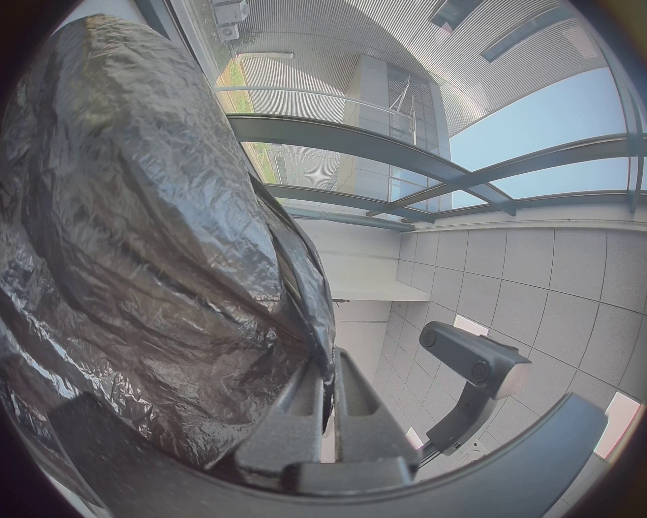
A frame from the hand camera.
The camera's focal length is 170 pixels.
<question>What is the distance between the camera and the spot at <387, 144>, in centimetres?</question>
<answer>99 cm</answer>
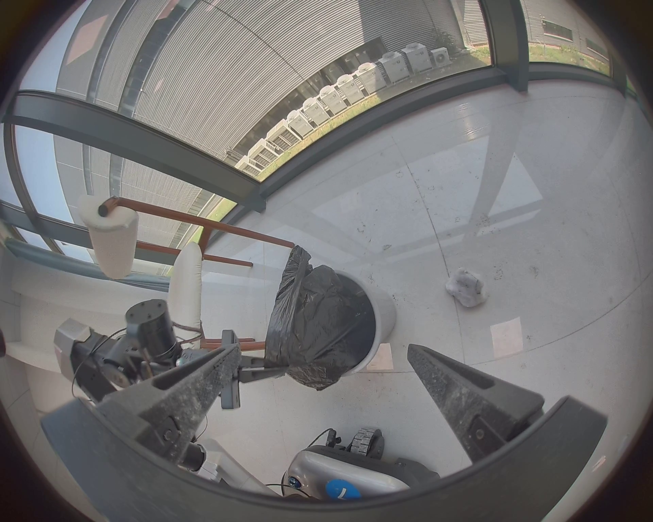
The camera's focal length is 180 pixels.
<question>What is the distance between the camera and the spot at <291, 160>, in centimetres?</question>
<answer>84 cm</answer>
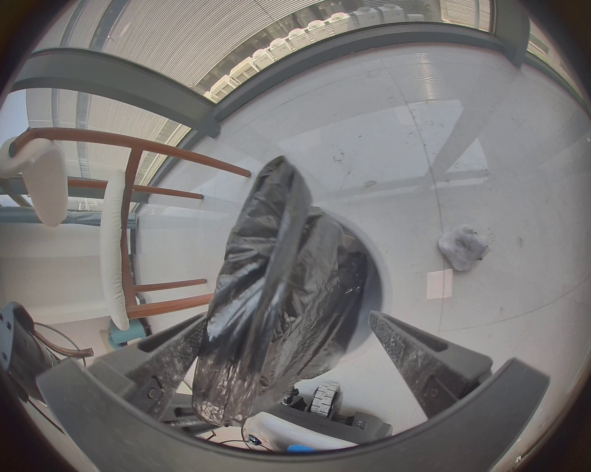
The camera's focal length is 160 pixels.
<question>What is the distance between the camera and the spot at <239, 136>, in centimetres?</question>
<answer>59 cm</answer>
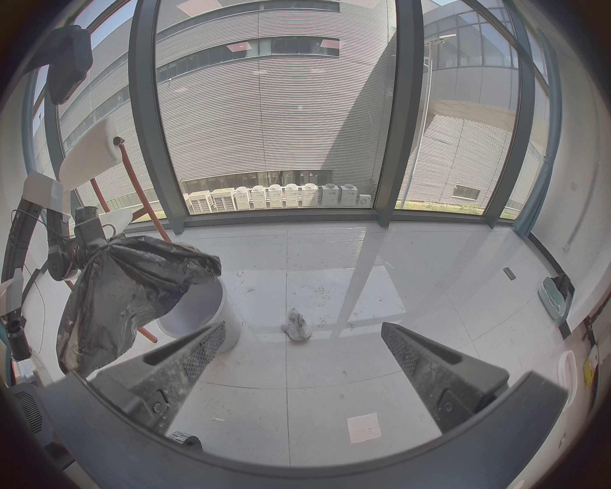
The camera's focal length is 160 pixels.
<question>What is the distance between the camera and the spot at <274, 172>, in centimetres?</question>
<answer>97 cm</answer>
